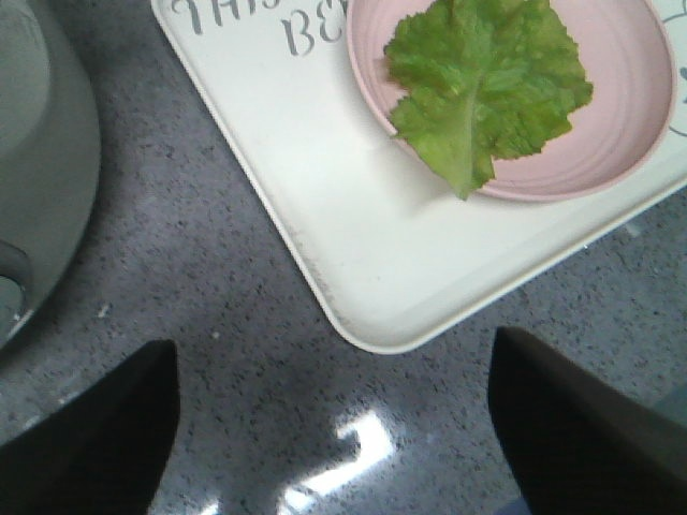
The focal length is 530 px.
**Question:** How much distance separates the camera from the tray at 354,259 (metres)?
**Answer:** That's 0.279 m.

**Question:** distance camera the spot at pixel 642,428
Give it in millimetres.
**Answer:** I'd estimate 79 mm.

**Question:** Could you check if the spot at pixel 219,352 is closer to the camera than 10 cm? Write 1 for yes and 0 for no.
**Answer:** 0

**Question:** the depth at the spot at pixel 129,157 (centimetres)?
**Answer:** Depth: 27.9 cm.

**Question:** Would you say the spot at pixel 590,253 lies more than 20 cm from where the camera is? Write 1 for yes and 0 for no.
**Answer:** 1

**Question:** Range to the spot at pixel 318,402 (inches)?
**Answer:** The depth is 10.1 in.

